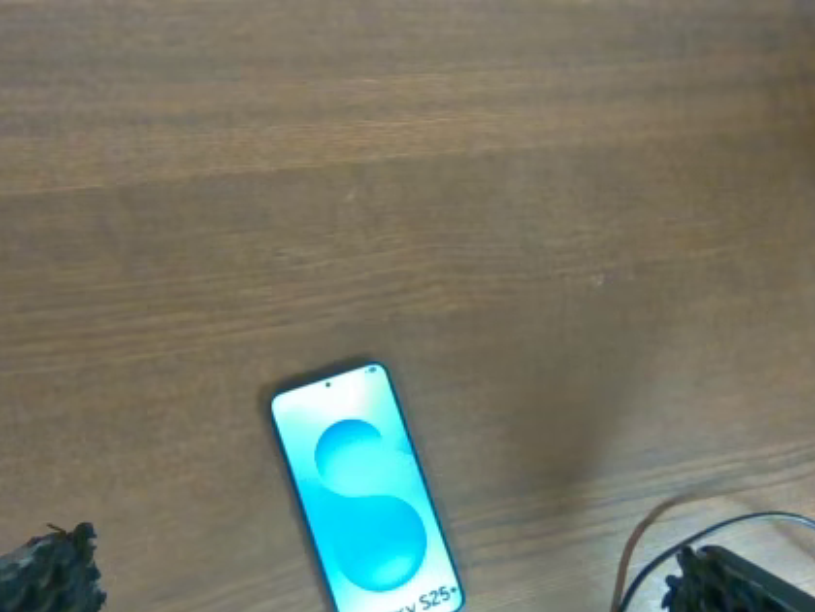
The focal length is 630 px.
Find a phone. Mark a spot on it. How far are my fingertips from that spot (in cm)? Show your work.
Where the fingertips would meet: at (390, 574), depth: about 9.5 cm
Phone: at (359, 482), depth: about 37.2 cm
Ahead = object depth - fingertip depth = 37.2 - 9.5 = 27.7 cm
Right of the fingertips: about -2.1 cm
Down from the fingertips: about 4.4 cm
Straight-line distance = sqrt(ahead^2 + right^2 + down^2) = sqrt(27.7^2 + (-2.1)^2 + 4.4^2) = 28.1 cm
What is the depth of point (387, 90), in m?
0.428
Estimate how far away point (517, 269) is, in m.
0.432
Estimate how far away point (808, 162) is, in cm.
51.9
